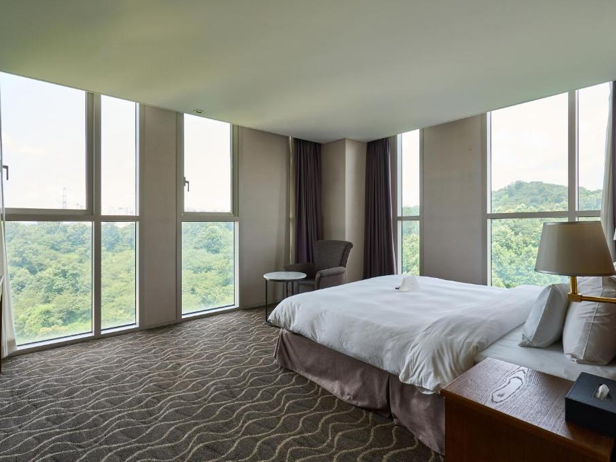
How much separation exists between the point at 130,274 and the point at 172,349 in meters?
1.13

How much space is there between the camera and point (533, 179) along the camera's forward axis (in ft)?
12.9

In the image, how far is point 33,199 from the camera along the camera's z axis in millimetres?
3203

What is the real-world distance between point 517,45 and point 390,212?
276cm

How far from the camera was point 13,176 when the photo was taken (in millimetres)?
3109

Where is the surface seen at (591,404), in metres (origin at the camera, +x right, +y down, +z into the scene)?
(0.85, 0.52, 1.05)

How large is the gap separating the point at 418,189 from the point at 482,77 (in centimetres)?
196

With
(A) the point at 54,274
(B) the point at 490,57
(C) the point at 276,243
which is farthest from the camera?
(C) the point at 276,243

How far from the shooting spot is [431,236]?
4710mm

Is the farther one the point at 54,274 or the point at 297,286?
the point at 297,286

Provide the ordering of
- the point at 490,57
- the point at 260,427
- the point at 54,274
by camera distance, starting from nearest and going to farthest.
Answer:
the point at 260,427
the point at 490,57
the point at 54,274

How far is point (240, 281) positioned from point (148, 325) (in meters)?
1.29

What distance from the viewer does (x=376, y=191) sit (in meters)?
5.26

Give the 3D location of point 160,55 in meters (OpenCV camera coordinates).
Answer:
(-1.18, -1.40, 2.63)

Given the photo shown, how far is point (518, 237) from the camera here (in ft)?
13.2

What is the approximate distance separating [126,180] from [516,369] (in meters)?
3.94

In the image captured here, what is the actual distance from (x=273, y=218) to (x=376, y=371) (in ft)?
10.5

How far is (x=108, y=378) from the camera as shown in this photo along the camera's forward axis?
2612 millimetres

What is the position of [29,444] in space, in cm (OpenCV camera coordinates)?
(-157, 120, 182)

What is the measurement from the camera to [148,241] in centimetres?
387

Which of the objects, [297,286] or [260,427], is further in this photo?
[297,286]

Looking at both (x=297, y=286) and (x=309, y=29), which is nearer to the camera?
(x=309, y=29)

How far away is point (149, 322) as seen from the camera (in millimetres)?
3859
